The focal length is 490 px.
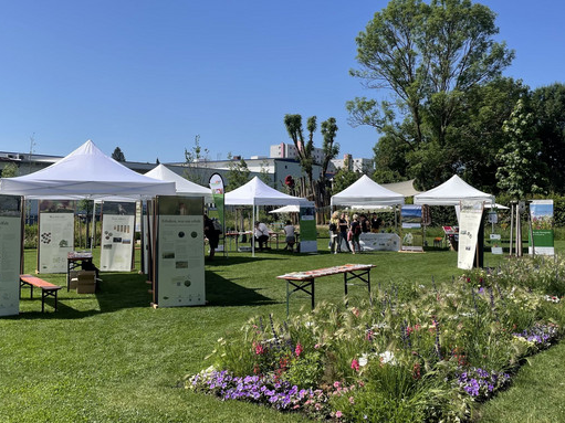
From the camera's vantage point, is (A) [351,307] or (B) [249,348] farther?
(A) [351,307]

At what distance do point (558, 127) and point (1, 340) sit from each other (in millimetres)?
48478

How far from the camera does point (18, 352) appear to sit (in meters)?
5.54

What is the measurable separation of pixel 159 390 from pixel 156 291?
411cm

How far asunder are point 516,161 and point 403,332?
3377cm

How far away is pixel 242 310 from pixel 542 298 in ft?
14.2

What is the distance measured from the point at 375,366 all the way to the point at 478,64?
36.3 meters

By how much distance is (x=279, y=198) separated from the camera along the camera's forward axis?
17788mm

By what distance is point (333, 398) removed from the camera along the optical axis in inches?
146

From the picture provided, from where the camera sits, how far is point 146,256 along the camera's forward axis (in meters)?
12.2

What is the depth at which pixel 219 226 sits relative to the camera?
731 inches

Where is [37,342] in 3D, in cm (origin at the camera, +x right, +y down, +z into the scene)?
(-294, 157, 597)

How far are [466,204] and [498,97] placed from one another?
82.4 ft

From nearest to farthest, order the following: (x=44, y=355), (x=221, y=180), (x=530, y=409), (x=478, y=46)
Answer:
(x=530, y=409)
(x=44, y=355)
(x=221, y=180)
(x=478, y=46)

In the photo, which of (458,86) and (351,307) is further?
(458,86)

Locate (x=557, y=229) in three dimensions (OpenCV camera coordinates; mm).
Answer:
(14014, 903, 24831)

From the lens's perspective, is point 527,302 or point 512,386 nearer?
point 512,386

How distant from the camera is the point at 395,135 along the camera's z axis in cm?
3891

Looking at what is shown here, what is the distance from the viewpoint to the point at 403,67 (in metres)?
37.3

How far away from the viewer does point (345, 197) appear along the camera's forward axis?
63.5ft

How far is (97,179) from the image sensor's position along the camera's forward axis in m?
9.08

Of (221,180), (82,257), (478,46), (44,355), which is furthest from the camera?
(478,46)

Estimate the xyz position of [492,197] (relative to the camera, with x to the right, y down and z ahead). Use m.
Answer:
(7.36, -0.50, 17.14)
